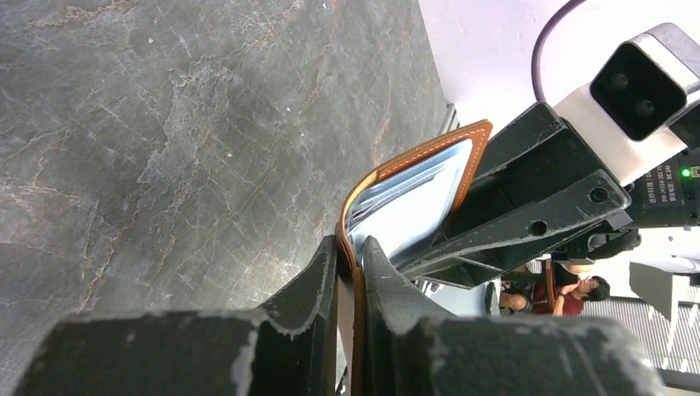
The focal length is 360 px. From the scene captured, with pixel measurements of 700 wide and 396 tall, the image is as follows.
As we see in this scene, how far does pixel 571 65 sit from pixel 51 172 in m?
0.672

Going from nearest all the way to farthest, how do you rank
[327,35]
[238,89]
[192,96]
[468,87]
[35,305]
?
1. [35,305]
2. [192,96]
3. [238,89]
4. [327,35]
5. [468,87]

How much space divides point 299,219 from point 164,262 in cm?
11.3

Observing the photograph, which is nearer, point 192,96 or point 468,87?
point 192,96

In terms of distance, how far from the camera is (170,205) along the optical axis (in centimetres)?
19.5

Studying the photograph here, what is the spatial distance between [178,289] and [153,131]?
8.7cm

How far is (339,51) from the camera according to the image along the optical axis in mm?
351

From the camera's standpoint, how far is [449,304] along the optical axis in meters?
0.604

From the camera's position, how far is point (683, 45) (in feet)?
0.534

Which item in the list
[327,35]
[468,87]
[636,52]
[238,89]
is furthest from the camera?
[468,87]

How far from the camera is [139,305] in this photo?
0.586 feet

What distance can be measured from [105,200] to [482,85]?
24.70 inches

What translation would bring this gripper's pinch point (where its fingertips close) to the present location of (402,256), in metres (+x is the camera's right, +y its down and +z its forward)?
(0.026, 0.011, 0.035)

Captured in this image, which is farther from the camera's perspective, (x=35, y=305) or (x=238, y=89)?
(x=238, y=89)

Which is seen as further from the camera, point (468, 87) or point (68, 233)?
point (468, 87)

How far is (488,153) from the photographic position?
203 millimetres

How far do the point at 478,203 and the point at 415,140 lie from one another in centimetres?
30.7

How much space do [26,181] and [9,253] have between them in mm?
29

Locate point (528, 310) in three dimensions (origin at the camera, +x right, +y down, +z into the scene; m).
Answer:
(1.548, 1.001, 3.177)

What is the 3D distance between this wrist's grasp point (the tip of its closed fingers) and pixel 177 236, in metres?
0.109

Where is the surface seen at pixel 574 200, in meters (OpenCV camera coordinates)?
(0.112, 0.001, 0.182)

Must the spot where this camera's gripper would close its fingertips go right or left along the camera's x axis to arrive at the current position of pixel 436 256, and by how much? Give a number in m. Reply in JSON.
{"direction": "right", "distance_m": 0.043}

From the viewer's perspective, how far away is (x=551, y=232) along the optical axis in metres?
0.180

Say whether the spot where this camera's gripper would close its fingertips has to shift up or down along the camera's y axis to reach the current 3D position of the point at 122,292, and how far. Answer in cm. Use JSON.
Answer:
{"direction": "down", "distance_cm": 2.7}

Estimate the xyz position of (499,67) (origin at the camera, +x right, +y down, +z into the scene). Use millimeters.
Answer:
(249, -228, 615)

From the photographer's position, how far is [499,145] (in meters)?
0.202

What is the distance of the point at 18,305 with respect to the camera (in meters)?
0.140
